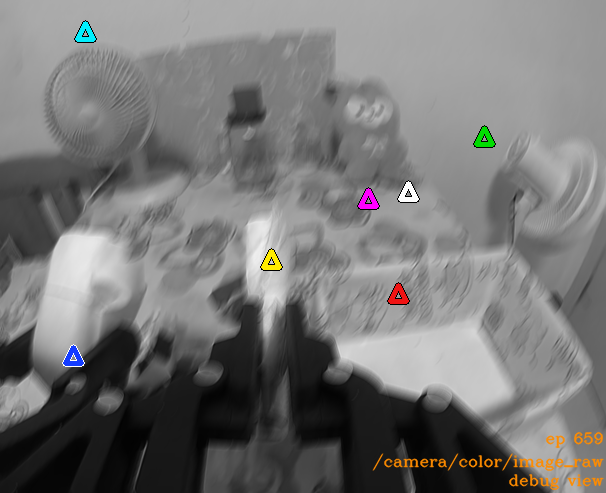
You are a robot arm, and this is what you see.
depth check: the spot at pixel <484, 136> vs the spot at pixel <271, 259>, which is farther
spot at pixel <484, 136>

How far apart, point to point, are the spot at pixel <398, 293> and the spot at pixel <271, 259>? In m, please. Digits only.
0.164

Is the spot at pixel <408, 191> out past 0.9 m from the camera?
no

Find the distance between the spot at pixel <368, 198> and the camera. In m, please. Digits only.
0.542

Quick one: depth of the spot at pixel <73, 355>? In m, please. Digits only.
0.100

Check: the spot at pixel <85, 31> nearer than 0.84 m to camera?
yes

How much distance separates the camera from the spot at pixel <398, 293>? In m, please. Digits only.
0.264

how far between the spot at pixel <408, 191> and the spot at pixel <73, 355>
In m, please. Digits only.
0.562

